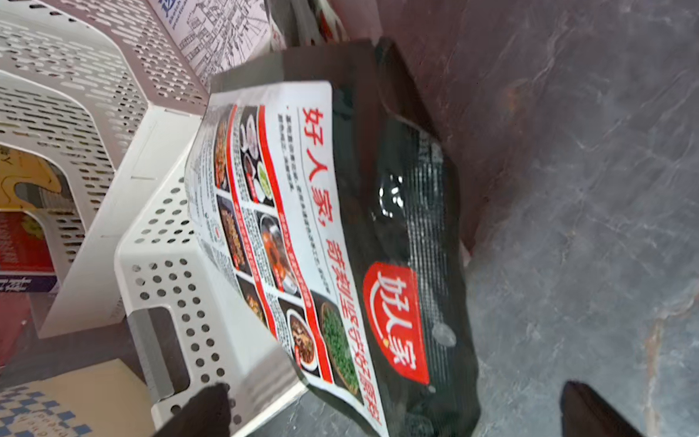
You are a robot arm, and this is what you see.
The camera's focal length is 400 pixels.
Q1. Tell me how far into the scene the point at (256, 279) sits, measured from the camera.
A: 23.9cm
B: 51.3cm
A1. A: 23.9cm

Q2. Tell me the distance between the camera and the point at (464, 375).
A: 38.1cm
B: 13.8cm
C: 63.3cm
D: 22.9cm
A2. B: 13.8cm

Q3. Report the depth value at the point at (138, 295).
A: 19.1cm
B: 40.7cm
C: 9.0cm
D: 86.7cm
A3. B: 40.7cm

